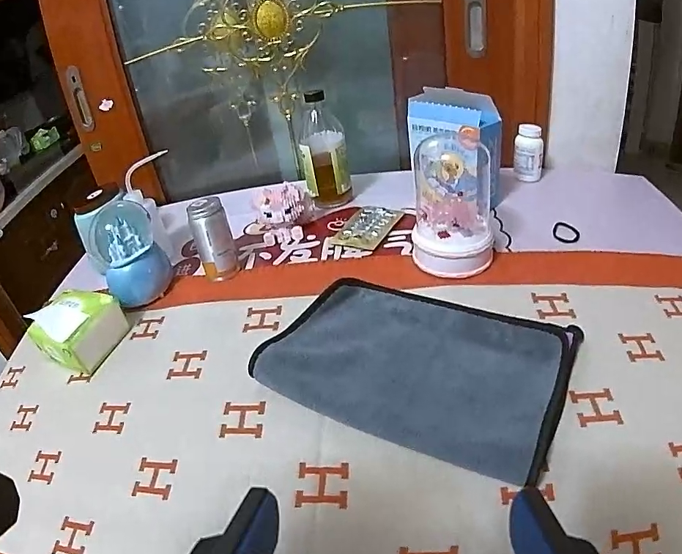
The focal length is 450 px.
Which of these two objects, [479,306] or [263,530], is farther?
[479,306]

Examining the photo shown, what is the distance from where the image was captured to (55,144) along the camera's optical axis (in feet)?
5.445

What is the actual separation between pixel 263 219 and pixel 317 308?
8.57 inches

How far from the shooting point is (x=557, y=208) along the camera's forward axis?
674 millimetres

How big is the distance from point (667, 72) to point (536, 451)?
11.247 ft

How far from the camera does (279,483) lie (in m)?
0.361

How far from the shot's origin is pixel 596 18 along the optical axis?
24.44 inches

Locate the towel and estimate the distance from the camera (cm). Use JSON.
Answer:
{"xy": [414, 373], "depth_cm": 42.4}

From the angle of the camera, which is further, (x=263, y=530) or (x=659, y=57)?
(x=659, y=57)

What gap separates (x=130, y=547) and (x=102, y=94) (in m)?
0.852

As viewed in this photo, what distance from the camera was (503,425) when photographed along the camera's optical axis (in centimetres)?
35.4

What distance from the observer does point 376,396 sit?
0.405 m

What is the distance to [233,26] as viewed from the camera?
2.411 ft

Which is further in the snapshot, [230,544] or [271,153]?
[271,153]

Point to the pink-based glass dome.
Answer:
(455, 204)

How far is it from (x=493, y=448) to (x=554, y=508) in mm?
74

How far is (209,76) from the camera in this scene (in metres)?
0.804

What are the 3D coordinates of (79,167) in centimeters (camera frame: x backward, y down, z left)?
(-175.0, -55.5, 117.8)

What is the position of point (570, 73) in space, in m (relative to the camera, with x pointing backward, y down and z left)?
(-0.696, -0.402, -0.399)
